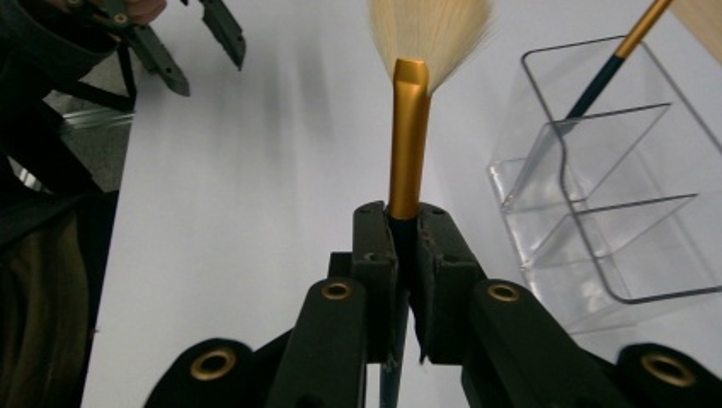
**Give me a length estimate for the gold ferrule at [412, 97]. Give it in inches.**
1.5

